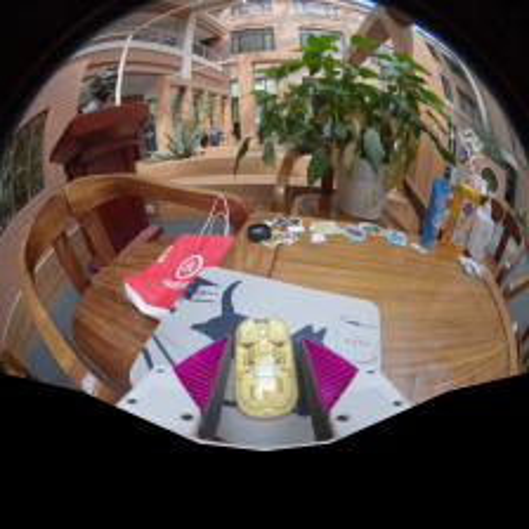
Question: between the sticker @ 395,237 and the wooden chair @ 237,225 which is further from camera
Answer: the wooden chair

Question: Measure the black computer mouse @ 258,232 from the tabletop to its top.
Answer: 2.0 centimetres

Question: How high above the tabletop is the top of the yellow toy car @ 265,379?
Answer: 2.0 centimetres

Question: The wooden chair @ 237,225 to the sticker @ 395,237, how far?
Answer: 43.4 centimetres

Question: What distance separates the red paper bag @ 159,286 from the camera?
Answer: 46.1 centimetres

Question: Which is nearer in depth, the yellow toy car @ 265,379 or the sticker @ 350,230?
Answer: the yellow toy car

